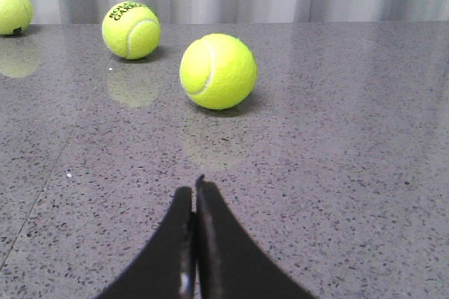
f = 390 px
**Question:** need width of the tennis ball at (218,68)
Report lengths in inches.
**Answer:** 2.6 inches

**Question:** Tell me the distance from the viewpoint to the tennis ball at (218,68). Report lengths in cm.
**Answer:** 31.3 centimeters

